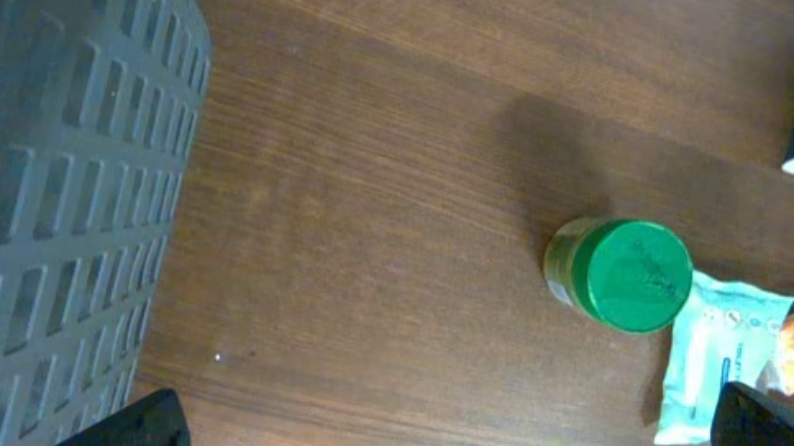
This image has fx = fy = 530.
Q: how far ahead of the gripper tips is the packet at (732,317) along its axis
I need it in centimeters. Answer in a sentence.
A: Ignoring sideways offset, the packet at (732,317) is ahead of the fingertips along the gripper's axis by 24.2 centimeters.
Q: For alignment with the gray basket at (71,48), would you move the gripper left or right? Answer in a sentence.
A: Horizontally, the gray basket at (71,48) is offset from the gripper to the left.
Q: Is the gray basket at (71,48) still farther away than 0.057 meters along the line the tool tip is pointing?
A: yes
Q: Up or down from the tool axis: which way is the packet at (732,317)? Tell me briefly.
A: It's down in the gripper's frame.
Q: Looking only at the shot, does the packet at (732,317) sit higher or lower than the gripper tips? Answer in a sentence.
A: The packet at (732,317) is higher in the shot.
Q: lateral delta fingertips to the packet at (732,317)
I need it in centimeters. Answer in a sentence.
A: The lateral offset of the packet at (732,317) from the gripper fingertips is 19.9 centimeters right.
